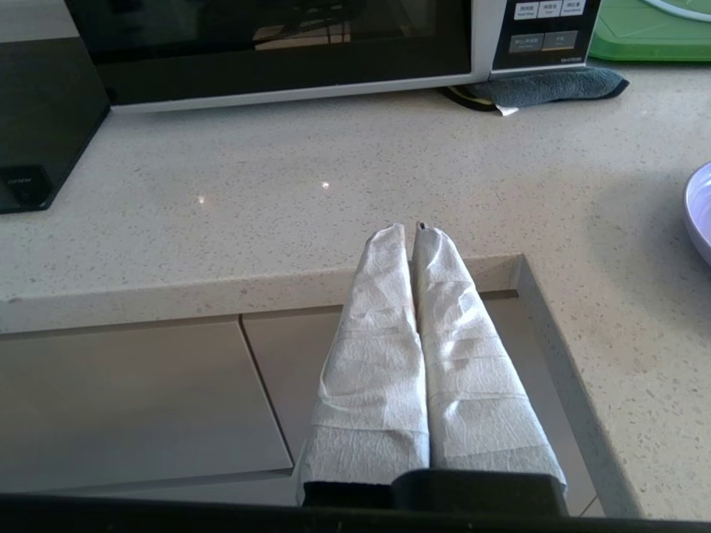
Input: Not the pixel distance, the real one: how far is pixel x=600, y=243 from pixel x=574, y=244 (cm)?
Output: 1.9
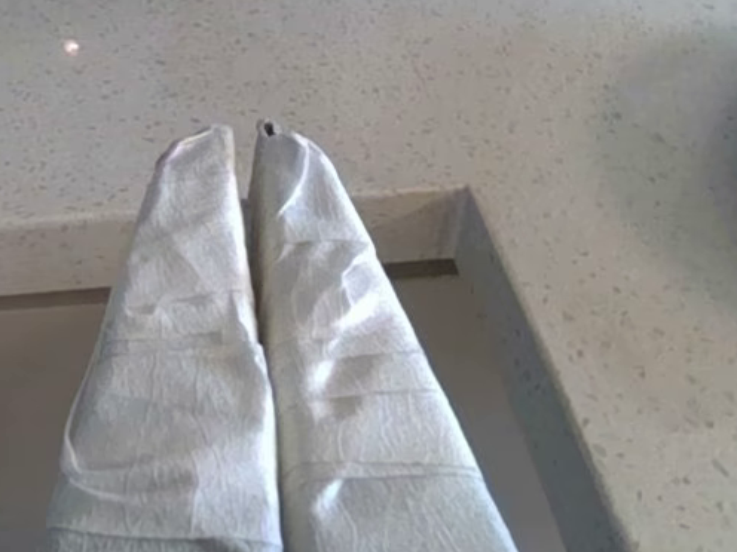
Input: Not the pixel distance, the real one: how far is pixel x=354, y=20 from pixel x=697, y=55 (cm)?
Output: 14.3
